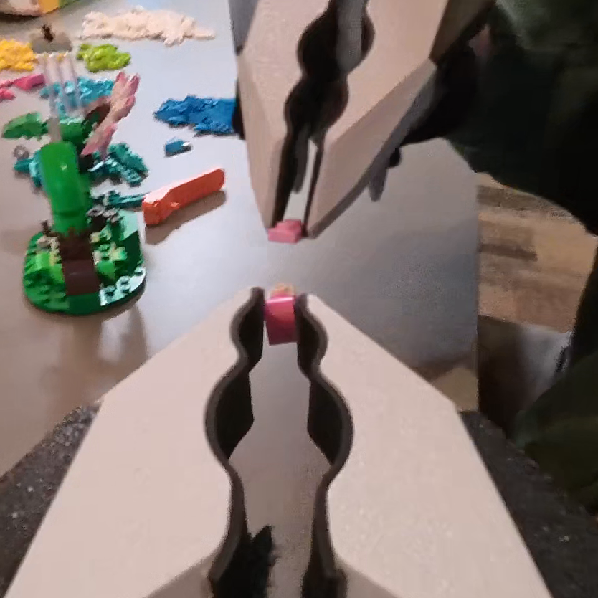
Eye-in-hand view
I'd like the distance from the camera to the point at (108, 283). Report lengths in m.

0.302 m, roughly.

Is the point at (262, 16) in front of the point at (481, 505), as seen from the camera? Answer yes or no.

no

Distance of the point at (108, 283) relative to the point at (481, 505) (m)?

My estimate is 0.260 m.

